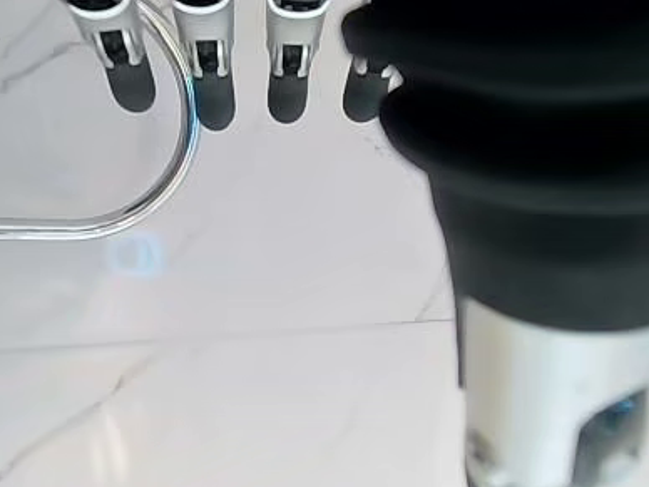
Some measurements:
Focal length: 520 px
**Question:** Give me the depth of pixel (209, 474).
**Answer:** 58.2 cm.

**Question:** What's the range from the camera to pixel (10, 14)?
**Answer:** 43.2 cm.

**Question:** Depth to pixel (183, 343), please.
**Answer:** 54.7 cm.

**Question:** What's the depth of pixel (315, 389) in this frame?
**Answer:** 62.6 cm.

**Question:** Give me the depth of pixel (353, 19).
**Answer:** 7.1 cm.

